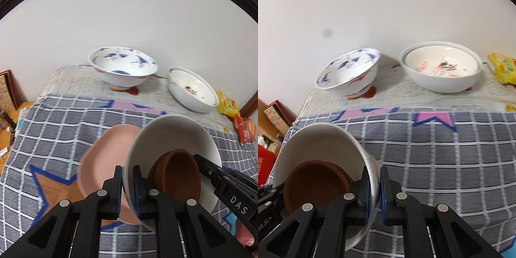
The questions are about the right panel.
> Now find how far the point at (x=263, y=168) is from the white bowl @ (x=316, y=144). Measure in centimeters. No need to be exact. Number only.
68
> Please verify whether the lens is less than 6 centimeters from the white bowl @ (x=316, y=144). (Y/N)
N
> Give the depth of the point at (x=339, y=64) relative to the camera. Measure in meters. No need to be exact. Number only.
0.36
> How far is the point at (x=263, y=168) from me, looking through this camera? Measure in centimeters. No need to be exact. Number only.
45
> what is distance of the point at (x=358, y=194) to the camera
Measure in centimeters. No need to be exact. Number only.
8
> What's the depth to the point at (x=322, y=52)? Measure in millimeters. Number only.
356
